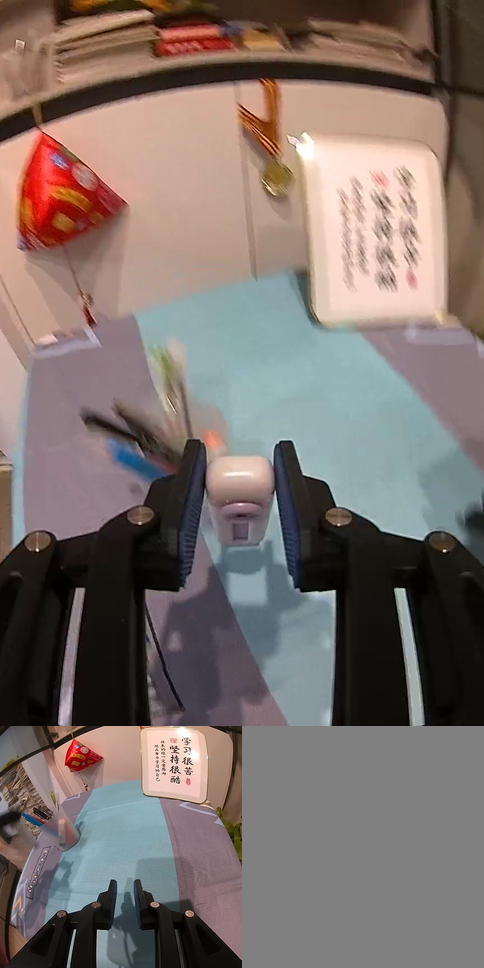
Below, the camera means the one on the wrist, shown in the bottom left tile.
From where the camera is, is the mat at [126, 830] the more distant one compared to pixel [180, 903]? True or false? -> true
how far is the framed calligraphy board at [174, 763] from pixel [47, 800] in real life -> about 0.835 m
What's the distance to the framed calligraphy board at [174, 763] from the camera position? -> about 0.223 m
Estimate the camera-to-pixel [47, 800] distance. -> about 0.681 m
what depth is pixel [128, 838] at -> about 0.232 m
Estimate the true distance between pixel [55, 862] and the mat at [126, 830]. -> about 0.188 m
